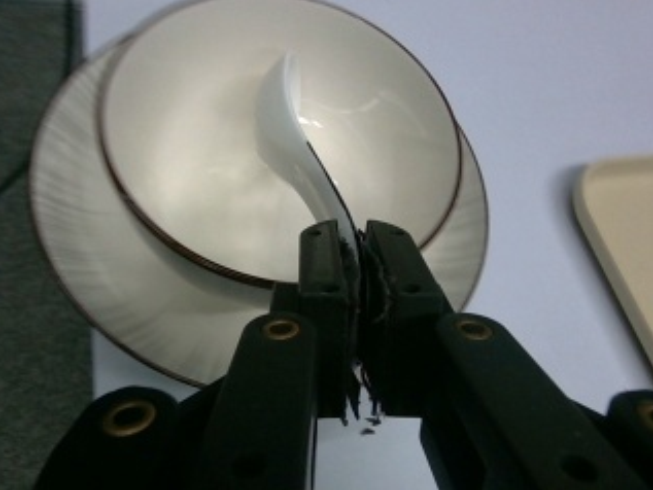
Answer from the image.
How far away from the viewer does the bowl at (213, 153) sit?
17.1 cm
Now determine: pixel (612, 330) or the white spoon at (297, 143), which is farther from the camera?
pixel (612, 330)
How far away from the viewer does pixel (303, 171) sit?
14.0 cm
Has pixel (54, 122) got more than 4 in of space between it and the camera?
yes
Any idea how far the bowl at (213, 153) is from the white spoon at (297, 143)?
4.8 cm
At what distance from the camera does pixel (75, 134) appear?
17.0 cm
